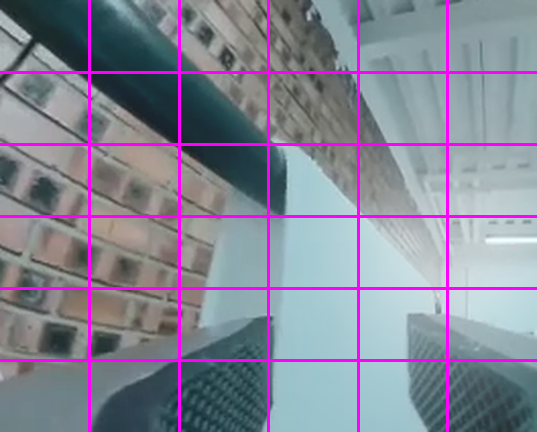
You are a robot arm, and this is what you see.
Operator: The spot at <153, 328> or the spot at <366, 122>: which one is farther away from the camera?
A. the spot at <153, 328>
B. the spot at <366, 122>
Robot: B.
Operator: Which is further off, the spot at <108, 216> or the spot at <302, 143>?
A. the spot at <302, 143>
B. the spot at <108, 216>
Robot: A.
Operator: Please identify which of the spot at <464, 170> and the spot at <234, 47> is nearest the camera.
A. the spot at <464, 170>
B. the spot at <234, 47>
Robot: B.
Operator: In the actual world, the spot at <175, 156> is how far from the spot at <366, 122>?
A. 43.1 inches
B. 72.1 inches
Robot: A.
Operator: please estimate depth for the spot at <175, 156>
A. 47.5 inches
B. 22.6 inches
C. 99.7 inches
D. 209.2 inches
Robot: B.
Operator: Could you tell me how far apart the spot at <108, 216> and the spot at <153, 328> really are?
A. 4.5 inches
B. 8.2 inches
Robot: B.
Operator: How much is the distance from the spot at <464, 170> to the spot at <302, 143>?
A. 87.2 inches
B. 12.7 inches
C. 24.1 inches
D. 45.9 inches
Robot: A.
